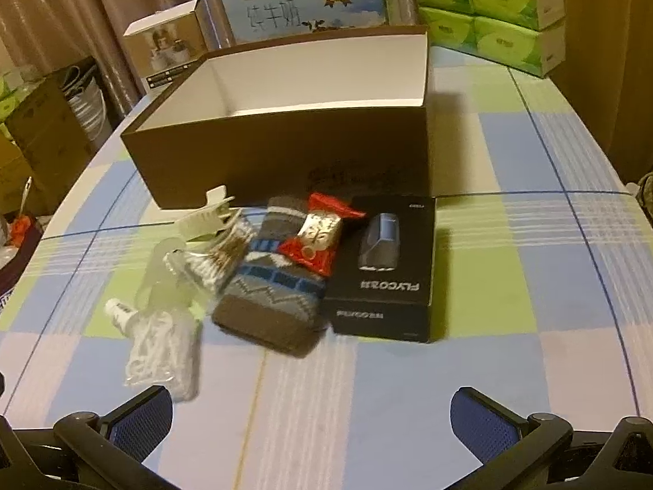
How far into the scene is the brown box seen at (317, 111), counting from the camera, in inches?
14.2
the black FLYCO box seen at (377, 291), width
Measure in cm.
7.7
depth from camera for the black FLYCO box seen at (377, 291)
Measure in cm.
31.1
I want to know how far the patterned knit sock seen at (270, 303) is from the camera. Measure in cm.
34.3
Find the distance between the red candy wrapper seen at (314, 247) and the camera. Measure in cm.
34.4
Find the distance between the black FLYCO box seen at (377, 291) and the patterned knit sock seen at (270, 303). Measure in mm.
89
